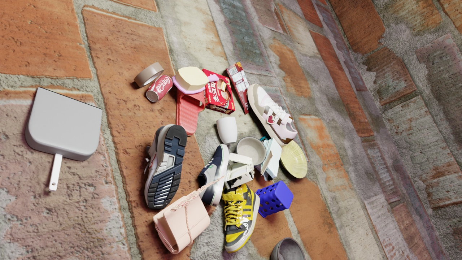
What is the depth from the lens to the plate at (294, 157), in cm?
143.8
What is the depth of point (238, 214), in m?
1.003
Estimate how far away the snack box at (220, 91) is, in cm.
128.0
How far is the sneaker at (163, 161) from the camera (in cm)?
92.5
